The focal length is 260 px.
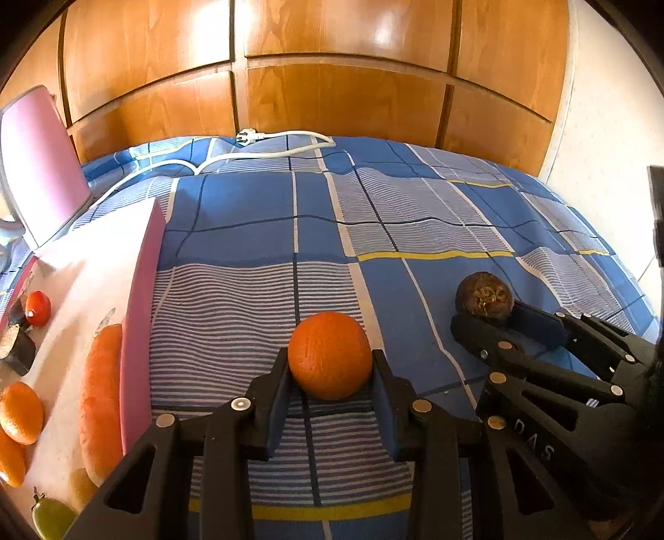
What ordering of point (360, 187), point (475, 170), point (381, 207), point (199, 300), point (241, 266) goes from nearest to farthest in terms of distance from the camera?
point (199, 300)
point (241, 266)
point (381, 207)
point (360, 187)
point (475, 170)

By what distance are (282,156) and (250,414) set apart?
0.322 meters

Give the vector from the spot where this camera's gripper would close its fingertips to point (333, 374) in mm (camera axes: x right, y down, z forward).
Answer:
(2, -2, -37)

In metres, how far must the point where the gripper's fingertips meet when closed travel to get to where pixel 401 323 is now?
0.046

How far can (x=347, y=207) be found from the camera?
232 millimetres

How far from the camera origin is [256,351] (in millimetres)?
127

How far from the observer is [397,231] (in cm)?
21.1

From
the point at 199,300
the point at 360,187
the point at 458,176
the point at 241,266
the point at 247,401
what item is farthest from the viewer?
the point at 458,176

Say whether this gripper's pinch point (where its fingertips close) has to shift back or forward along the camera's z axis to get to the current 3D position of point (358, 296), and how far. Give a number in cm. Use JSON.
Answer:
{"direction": "forward", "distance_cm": 2.8}

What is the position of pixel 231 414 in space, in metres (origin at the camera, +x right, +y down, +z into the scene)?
(-0.031, 0.039, 0.069)

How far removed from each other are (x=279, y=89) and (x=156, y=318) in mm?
399

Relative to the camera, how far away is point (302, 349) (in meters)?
0.098

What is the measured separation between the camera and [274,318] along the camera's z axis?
0.143 m

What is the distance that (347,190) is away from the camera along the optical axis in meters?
0.252

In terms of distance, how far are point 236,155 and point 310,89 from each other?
18.0cm

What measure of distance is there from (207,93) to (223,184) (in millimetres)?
246

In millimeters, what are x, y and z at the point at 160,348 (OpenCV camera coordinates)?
(-96, 34, 119)

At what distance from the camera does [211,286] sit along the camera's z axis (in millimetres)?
156

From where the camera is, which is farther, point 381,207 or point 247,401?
point 381,207

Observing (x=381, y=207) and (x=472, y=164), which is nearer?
(x=381, y=207)

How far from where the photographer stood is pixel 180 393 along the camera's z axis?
104 millimetres

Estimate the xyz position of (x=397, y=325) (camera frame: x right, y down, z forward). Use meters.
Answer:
(0.039, 0.021, 0.143)

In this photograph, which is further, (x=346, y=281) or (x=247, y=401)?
(x=346, y=281)

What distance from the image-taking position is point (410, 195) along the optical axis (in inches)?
10.26

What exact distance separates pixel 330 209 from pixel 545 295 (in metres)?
0.210

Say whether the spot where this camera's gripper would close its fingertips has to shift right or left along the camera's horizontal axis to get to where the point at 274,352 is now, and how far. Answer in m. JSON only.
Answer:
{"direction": "left", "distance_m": 0.028}

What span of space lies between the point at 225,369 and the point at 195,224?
149 mm
